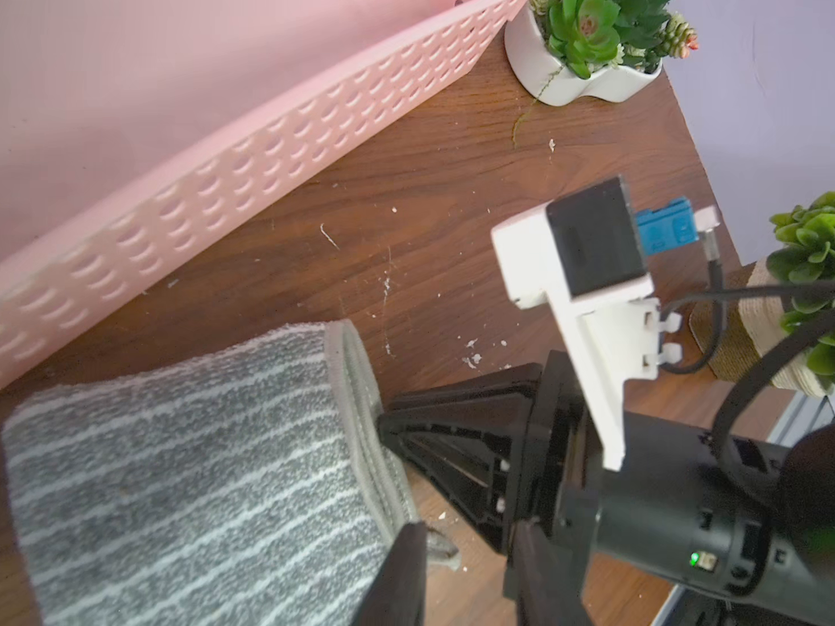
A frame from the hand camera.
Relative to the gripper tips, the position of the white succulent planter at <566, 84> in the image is higher.
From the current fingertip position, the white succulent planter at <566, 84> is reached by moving 8 centimetres to the right, 9 centimetres up and 27 centimetres forward.
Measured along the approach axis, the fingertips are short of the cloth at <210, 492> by 4 centimetres.
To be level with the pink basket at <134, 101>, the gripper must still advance 14 centimetres.
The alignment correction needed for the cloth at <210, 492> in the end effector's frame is 10 centimetres to the left and 4 centimetres down.
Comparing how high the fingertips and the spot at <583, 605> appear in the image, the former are higher.
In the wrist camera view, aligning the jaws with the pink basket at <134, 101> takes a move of 16 centimetres to the left and 8 centimetres up.
